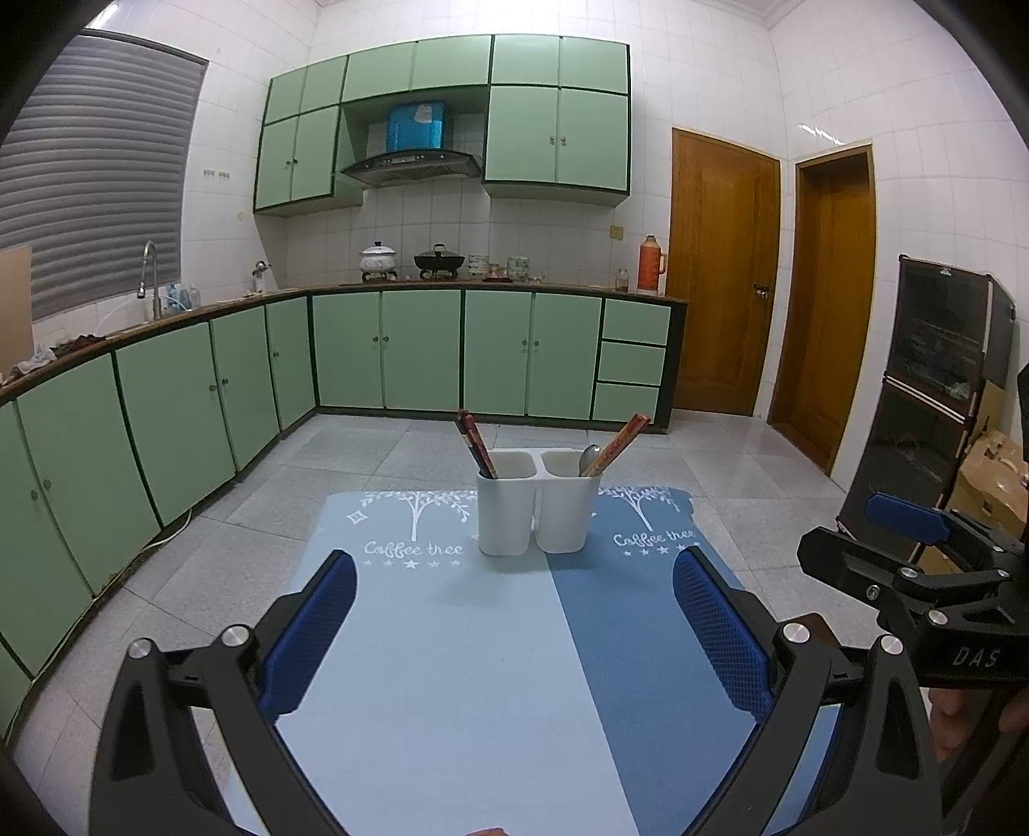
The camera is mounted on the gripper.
the depth at the white two-compartment holder in inches? Number only.

17.9

How wide does the white two-compartment holder measure in inches? Number only.

5.6

